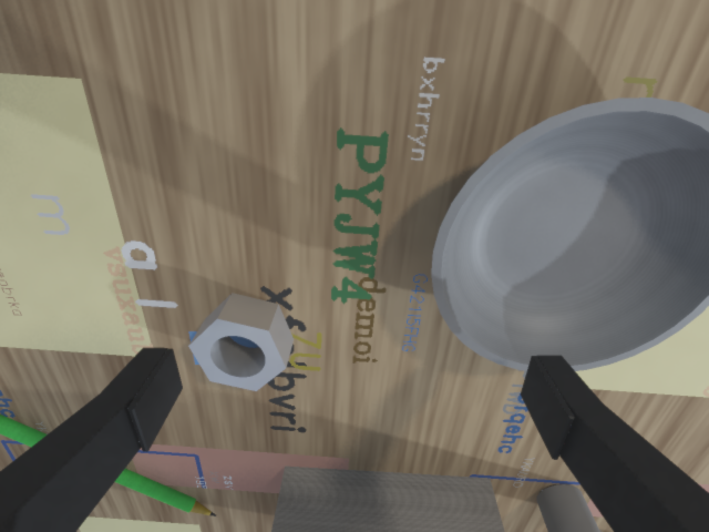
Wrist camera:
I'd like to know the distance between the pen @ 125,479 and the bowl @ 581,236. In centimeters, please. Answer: ~24.7 centimetres
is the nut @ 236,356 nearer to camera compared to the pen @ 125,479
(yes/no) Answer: yes
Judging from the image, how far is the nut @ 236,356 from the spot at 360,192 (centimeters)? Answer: ~8.5 centimetres
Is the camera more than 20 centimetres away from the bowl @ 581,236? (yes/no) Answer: no
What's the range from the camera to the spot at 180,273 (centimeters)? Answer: ~14.7 centimetres
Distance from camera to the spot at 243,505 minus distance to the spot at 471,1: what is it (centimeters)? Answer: ~12.4 centimetres
